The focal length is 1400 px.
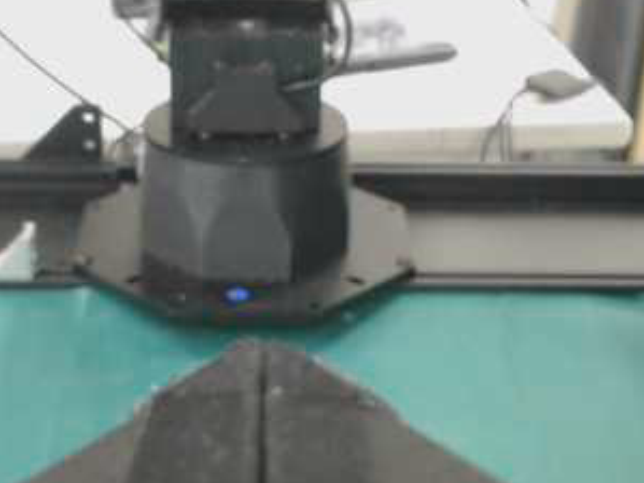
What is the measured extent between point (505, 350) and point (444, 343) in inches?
1.29

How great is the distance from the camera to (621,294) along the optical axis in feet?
2.74

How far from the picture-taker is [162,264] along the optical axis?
31.89 inches

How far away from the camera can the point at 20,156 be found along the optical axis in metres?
1.05

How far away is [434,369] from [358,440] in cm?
63.1

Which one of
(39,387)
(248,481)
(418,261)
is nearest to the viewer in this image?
(248,481)

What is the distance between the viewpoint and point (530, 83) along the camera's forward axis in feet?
3.94

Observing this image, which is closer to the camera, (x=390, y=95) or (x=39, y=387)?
(x=39, y=387)

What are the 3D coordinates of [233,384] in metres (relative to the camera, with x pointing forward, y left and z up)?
(0.134, 0.008, -0.014)

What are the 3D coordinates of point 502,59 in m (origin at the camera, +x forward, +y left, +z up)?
(1.269, -0.161, 0.161)

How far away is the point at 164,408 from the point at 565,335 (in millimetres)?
677

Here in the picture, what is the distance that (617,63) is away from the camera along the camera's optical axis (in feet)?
6.60

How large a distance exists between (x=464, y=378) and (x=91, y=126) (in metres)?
0.36

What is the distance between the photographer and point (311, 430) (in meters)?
0.12

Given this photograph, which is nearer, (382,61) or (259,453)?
(259,453)

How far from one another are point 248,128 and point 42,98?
1.307ft

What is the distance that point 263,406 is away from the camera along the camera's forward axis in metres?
0.14

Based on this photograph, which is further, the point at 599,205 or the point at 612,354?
the point at 599,205

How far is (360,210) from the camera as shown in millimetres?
885

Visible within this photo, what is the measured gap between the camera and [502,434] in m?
0.69

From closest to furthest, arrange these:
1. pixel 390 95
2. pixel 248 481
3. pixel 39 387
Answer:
pixel 248 481, pixel 39 387, pixel 390 95

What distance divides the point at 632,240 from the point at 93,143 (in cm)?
36.9

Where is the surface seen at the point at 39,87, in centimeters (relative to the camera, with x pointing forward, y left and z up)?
(114.6, 23.0, 12.6)
